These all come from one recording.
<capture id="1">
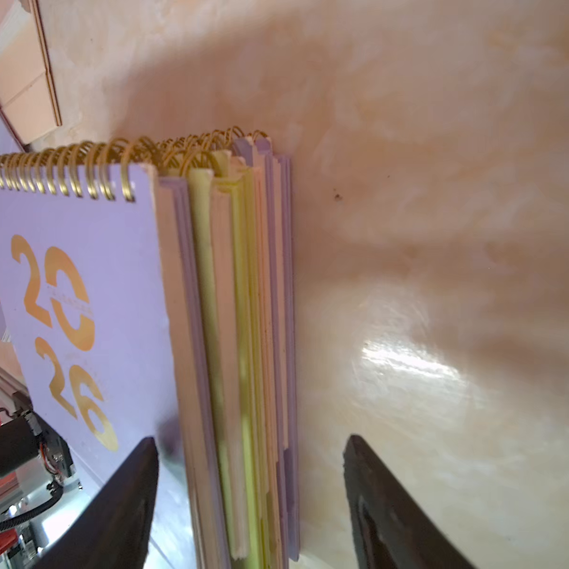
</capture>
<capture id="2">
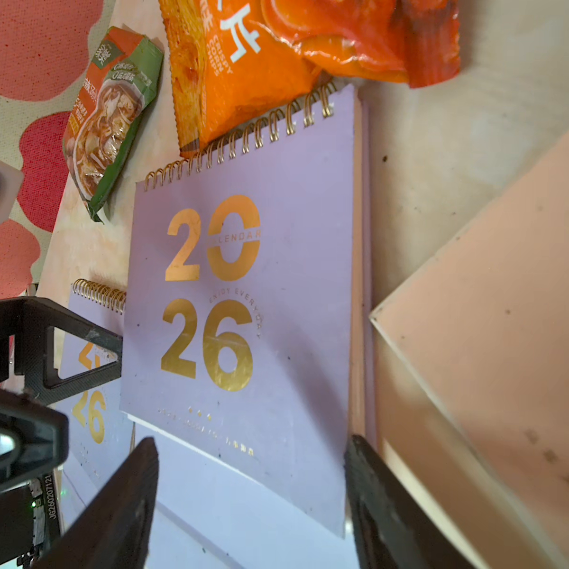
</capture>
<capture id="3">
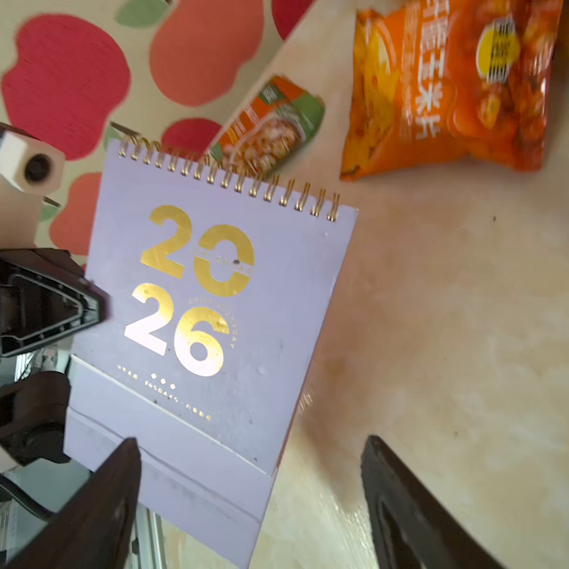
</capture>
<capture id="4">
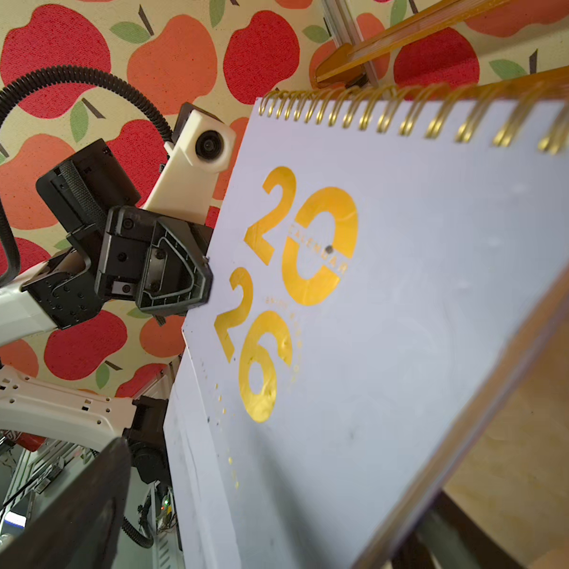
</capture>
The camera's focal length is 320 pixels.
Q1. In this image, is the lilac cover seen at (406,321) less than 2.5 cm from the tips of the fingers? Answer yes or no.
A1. no

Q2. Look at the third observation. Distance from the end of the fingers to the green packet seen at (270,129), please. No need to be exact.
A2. approximately 36 cm

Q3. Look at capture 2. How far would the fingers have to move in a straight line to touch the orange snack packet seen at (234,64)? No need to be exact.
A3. approximately 14 cm

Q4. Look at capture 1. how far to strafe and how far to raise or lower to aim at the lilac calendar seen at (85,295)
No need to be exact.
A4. left 5 cm / up 4 cm

